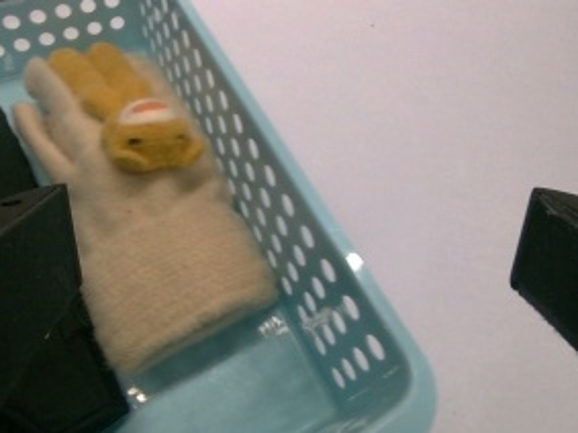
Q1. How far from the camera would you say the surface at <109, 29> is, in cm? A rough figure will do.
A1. 28 cm.

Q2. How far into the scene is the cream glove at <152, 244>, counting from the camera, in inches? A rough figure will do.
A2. 7 in.

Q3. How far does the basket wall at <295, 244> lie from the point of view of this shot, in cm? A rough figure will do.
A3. 18 cm.

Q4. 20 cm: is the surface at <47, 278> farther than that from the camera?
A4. No.

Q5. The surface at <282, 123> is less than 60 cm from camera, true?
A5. Yes.

